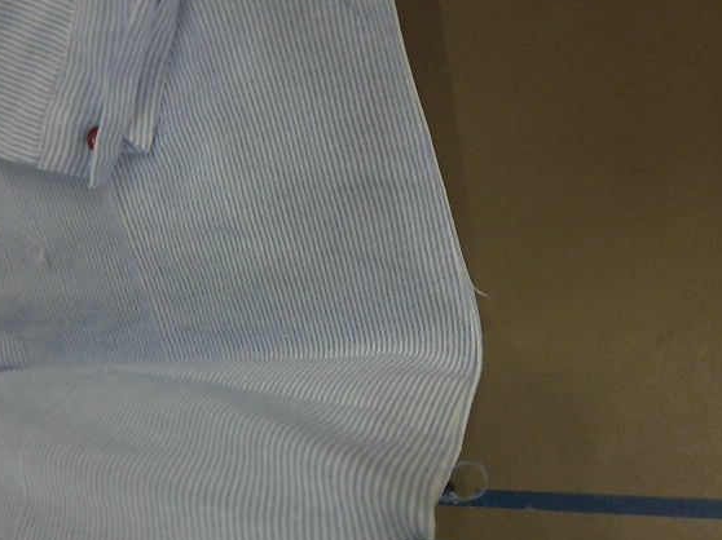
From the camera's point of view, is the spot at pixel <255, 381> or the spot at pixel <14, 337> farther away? spot at pixel <14, 337>
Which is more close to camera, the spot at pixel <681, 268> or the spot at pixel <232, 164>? spot at pixel <681, 268>
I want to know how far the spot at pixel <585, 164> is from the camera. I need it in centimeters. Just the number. 21.6
